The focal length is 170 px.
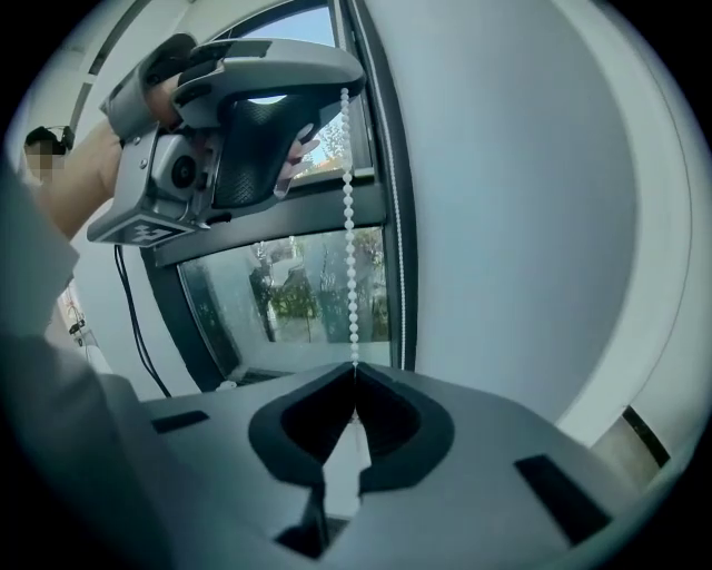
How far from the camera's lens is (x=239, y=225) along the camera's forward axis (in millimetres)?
294

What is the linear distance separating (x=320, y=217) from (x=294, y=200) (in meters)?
0.06

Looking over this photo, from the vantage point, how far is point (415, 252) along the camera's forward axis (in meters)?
0.23

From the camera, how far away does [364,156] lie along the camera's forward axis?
230 millimetres

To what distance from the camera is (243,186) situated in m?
0.08

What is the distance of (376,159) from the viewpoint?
0.23 metres

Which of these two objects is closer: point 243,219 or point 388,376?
point 388,376

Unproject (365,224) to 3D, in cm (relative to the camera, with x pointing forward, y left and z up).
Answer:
(28.0, -1.5, 10.1)

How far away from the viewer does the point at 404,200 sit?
0.21 m

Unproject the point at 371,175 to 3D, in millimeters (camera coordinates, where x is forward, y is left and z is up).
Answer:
(240, -22, 171)

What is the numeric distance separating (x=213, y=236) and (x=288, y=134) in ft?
1.22

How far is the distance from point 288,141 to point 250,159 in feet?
0.08

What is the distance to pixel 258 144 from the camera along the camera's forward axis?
71mm

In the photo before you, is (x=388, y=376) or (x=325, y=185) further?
(x=325, y=185)

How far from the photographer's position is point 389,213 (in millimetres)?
256

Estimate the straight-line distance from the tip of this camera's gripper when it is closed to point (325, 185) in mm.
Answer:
268

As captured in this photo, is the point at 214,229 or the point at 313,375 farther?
the point at 214,229

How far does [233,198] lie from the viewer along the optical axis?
0.269 feet

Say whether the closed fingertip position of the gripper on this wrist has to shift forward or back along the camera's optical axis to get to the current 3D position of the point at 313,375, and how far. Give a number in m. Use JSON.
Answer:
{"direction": "back", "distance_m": 0.023}

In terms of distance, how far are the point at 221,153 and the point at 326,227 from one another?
0.725 feet

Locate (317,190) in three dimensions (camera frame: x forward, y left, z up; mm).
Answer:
(262, 67, 157)

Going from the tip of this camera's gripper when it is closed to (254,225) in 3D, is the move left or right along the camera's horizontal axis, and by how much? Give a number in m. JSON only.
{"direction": "left", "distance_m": 0.196}

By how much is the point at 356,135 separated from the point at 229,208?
24.8cm

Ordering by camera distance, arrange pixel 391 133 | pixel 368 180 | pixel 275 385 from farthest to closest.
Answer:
pixel 368 180, pixel 391 133, pixel 275 385

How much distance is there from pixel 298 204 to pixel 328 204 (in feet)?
0.18

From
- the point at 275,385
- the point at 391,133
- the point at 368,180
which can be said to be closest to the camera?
the point at 275,385

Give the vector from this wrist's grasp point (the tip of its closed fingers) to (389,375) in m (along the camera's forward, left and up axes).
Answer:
(-0.024, -0.025, 0.003)
